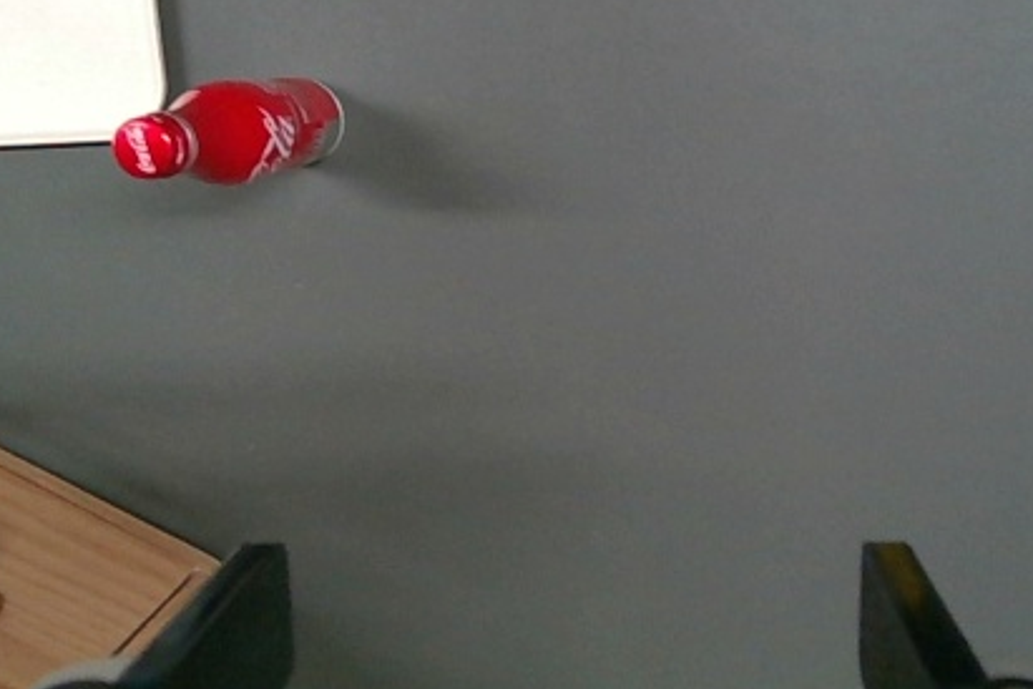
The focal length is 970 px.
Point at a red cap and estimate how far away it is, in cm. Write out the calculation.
Position in the image: (152, 147)
Endpoints: (114, 145), (194, 145)
Size in the image = 194 − 114 = 80 px
Physical size ≈ 3.2 cm
Distance = focal length × physical size / size in the image = 970 × 3.2 / 80 = 38.8 cm
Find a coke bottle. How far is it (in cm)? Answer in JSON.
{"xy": [229, 134], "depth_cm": 43.5}
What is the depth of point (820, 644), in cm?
63.2
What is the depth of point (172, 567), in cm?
59.2
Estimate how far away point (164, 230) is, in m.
0.593
